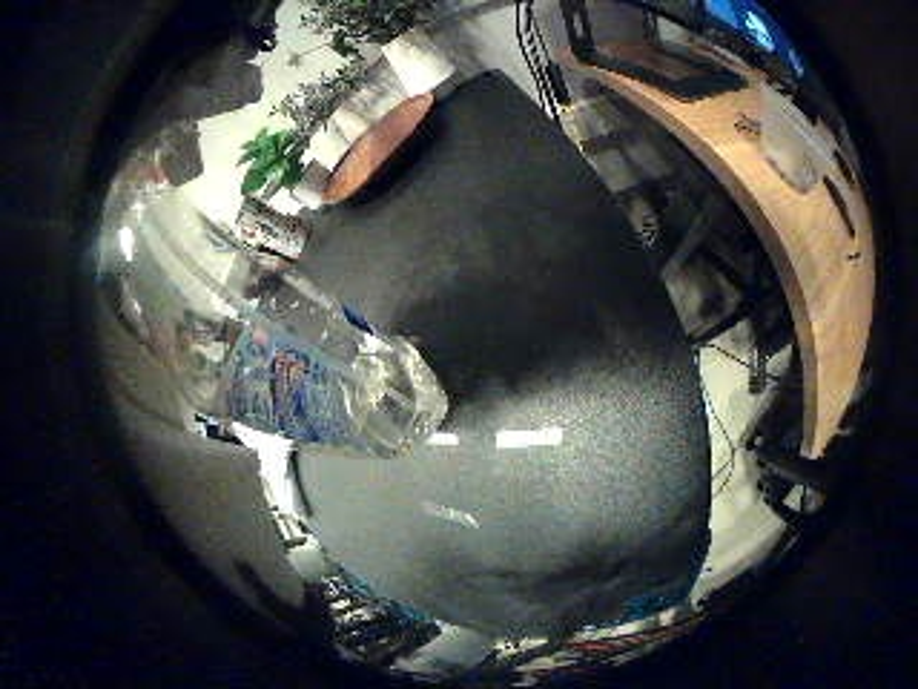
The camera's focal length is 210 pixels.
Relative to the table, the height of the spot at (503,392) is 0.0 cm.
